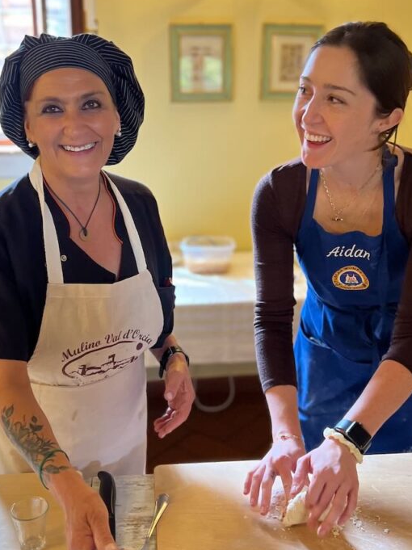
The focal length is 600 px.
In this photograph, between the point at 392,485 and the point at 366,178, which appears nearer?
the point at 392,485

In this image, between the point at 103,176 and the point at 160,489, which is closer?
the point at 160,489

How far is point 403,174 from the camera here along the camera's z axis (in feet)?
4.06

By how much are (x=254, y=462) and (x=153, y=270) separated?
1.42 ft

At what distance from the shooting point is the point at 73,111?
1050 mm

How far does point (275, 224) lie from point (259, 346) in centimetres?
26

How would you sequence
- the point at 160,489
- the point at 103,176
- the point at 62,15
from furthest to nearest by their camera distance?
the point at 62,15, the point at 103,176, the point at 160,489

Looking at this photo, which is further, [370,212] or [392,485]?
[370,212]

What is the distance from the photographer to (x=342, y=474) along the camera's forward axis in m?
0.93

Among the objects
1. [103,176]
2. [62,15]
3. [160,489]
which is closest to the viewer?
[160,489]

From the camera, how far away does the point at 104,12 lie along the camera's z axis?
2.65 m

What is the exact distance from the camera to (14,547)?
0.86 m

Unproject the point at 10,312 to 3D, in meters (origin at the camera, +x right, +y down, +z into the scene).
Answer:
(-0.33, 0.06, 0.98)

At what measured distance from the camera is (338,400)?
139 centimetres

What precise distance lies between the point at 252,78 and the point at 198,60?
273 mm

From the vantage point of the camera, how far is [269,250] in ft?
4.21

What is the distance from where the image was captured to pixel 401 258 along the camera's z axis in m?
1.27

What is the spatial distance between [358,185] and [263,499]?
68 centimetres

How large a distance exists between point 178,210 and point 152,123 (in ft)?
1.44

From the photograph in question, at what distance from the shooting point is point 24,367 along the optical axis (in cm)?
98

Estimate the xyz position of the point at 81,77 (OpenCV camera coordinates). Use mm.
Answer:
(-219, -349, 1051)

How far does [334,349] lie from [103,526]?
74cm

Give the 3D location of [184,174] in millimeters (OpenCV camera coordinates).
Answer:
(-106, -487, 2921)
